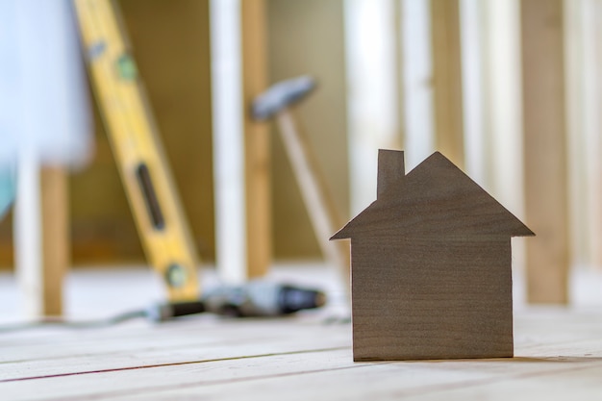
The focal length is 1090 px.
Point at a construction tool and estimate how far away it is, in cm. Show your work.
Position in the image: (305, 164)
Edges: (276, 84), (345, 288)
Apparent size = √((345 − 276)² + (288 − 84)²) = 215 px
Physical size ≈ 29.0 cm
Distance from the camera = focal length × physical size ÷ apparent size = 1090 × 29.0 ÷ 215 = 147.0 cm
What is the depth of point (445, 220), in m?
0.932
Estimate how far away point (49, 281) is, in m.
1.403
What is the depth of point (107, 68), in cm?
146.6
